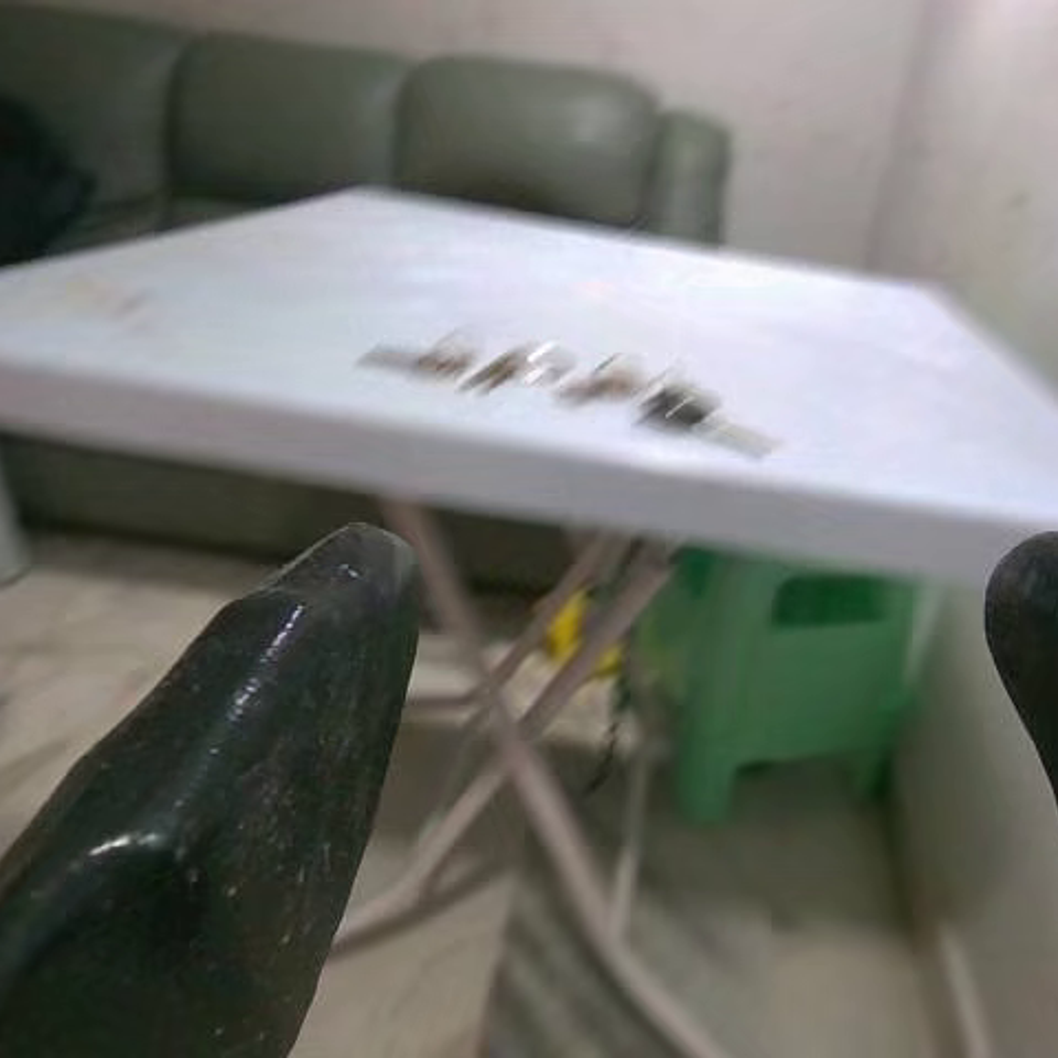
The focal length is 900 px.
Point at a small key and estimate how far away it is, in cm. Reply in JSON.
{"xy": [682, 408], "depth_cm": 51.3}
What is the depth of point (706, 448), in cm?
48.4
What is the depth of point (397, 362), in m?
0.541
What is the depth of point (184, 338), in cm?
53.2
